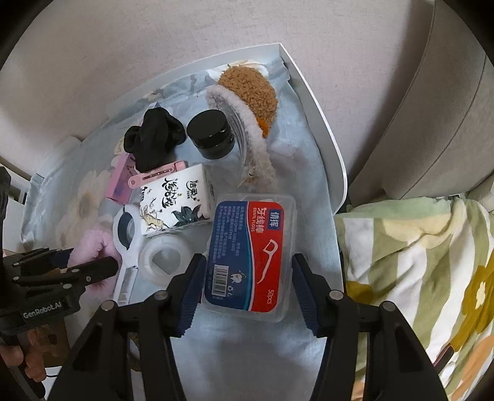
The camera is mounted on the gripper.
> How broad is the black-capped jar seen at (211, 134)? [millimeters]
33 mm
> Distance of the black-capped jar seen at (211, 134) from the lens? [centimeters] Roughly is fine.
14 cm
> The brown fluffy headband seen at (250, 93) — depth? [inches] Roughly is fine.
6 in
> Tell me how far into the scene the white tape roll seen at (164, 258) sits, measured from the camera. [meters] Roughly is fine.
0.14 m
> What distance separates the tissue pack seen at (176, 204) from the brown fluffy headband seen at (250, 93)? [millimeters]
110 mm
